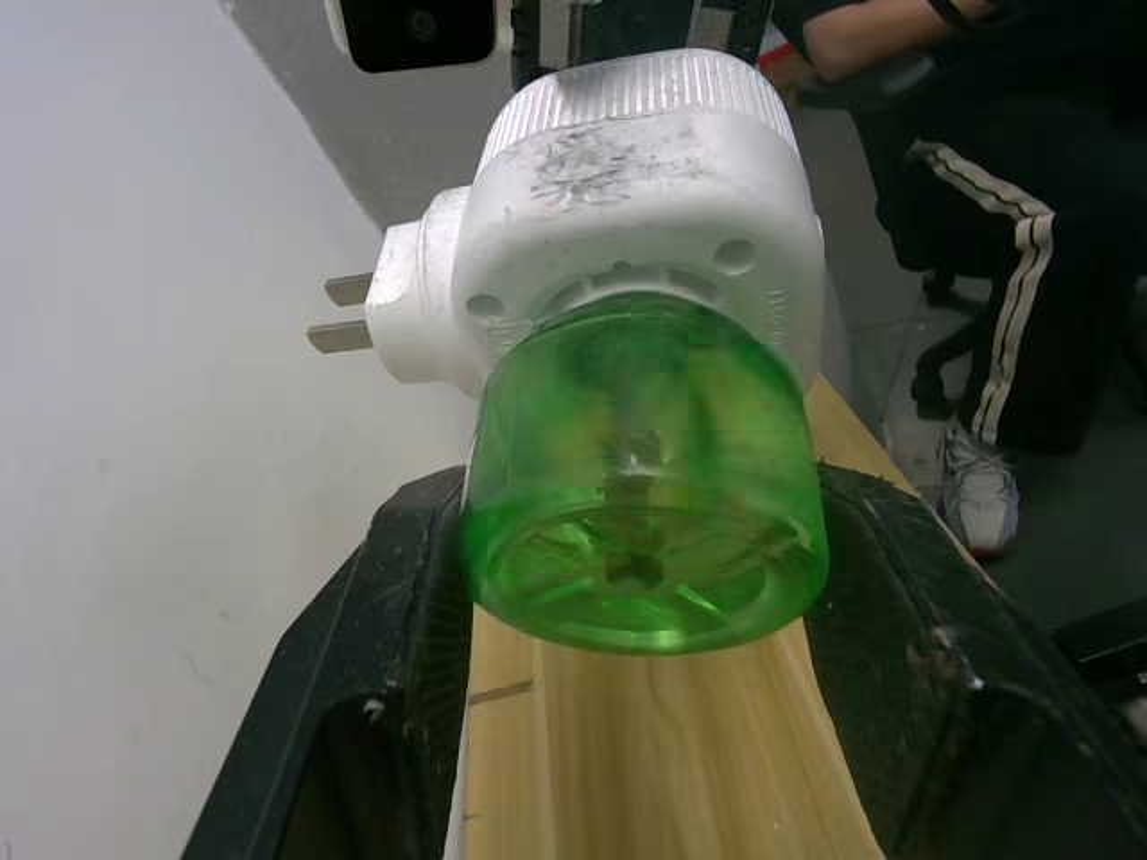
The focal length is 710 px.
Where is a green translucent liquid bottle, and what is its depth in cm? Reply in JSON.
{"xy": [642, 518], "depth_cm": 7.0}
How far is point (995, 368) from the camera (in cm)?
91.8
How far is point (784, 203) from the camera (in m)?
0.084
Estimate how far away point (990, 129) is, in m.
0.883
